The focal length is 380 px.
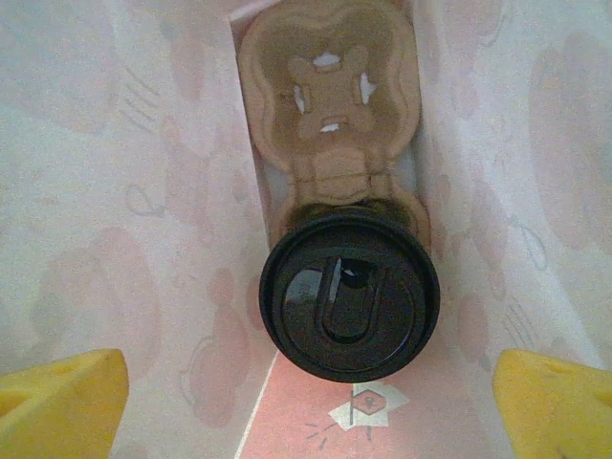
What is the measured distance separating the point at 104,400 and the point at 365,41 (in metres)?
0.23

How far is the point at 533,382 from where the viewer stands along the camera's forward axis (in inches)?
3.11

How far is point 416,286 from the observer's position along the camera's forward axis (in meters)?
0.17

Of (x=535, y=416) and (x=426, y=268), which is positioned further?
(x=426, y=268)

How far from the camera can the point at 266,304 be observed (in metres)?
0.19

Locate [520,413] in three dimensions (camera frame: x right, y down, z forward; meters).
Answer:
(0.048, 0.042, 0.083)

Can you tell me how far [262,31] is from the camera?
8.65 inches

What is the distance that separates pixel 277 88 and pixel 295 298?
0.14m

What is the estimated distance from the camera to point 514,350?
3.39 inches

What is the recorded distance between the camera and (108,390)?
0.281 feet

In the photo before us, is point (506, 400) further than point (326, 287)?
No

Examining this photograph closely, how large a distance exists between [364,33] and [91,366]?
222mm

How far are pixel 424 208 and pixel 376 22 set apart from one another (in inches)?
4.56

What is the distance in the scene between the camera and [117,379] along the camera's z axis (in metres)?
0.09

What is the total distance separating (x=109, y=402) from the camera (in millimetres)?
86

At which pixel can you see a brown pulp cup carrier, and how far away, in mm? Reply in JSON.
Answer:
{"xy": [330, 86], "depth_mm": 269}

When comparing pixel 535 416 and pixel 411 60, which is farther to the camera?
pixel 411 60

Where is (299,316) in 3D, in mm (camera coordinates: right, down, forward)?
(-5, 43, 178)

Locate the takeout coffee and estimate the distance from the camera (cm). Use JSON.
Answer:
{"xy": [349, 295], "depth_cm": 17.2}
